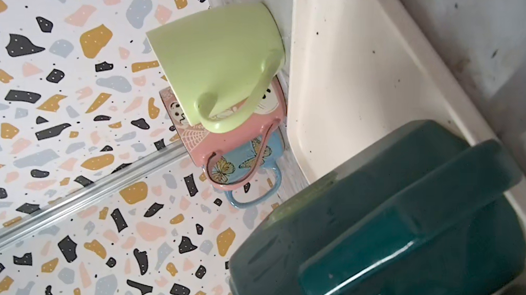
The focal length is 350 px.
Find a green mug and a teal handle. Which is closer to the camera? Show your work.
Green mug: at (219, 52), depth: about 29.1 cm
Teal handle: at (442, 200), depth: about 10.2 cm
Depths: 10.2 < 29.1
Closer to the camera: teal handle
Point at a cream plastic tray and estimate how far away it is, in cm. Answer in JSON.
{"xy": [373, 80], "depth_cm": 19.4}
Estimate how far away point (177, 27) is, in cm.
29.0
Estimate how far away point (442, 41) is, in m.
0.14
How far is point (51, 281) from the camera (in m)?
0.81
